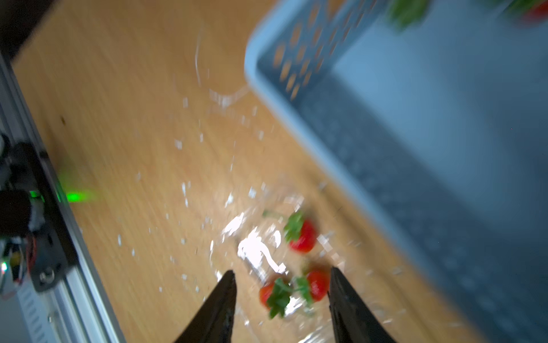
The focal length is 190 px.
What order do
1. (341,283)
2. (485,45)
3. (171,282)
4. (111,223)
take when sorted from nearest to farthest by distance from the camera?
(341,283) → (485,45) → (171,282) → (111,223)

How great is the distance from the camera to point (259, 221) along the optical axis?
0.194 m

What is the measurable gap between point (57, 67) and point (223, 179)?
338 mm

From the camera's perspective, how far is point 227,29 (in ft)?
0.719

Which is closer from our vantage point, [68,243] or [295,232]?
[295,232]

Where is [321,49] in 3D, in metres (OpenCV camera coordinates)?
(0.036, -0.086, 0.146)

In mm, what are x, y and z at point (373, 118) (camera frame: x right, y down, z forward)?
(88, -43, 170)

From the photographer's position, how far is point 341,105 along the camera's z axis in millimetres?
177

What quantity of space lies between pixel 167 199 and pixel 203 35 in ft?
0.612

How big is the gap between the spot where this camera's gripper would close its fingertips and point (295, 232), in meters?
0.082

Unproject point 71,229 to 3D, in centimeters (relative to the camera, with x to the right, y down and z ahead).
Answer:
(-27.9, 7.5, 26.3)

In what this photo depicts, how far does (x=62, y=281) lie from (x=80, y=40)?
1.061 feet

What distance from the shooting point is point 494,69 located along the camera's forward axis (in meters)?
0.148

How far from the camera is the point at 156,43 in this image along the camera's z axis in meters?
0.248

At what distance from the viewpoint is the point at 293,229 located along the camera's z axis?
177 mm

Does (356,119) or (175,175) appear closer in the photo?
(356,119)

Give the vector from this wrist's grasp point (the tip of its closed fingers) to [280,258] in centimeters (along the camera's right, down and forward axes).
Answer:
(0.6, 2.8, 9.0)

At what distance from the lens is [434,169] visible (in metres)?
0.156

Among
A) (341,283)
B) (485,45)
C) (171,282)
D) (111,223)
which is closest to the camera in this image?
(341,283)

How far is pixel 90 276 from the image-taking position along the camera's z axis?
9.79 inches

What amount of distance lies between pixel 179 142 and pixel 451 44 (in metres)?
0.275

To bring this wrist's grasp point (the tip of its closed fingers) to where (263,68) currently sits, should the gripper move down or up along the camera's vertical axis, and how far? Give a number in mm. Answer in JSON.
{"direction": "up", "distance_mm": 109}

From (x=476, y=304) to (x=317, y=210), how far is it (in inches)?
5.18

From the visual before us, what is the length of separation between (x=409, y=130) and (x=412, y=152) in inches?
0.69

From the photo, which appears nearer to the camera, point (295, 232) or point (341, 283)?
point (341, 283)

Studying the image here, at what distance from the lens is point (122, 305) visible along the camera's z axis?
0.236 metres

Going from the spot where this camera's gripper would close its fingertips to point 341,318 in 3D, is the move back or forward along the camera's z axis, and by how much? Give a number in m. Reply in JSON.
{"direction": "back", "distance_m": 0.026}
